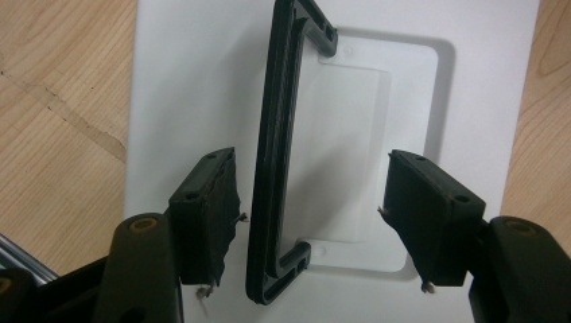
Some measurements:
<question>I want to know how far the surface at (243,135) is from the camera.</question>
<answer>Depth: 146 millimeters.</answer>
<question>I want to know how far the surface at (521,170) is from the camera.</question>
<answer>Depth: 157 millimeters.</answer>
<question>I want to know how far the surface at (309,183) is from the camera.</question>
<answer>Depth: 145 millimeters.</answer>
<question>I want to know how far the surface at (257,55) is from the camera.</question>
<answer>Depth: 142 millimeters.</answer>
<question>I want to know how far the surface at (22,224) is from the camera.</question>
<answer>Depth: 168 millimeters.</answer>
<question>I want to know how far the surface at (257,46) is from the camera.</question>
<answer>Depth: 142 millimeters.</answer>
